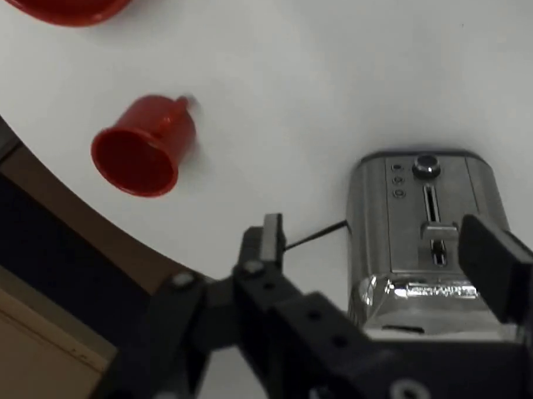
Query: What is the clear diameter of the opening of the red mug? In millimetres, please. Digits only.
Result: 81
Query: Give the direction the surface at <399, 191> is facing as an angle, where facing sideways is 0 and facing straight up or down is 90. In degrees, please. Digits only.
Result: 9
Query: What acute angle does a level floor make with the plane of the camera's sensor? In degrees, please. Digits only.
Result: 43
